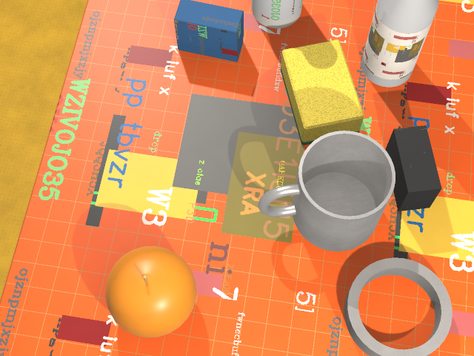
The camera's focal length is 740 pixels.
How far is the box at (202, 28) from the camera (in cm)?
79.3
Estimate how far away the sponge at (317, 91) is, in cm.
76.2
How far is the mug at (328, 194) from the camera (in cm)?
73.4
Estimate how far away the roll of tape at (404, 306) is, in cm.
67.8
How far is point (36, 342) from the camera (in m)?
0.693
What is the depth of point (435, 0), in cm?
69.0
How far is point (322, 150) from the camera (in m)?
0.700
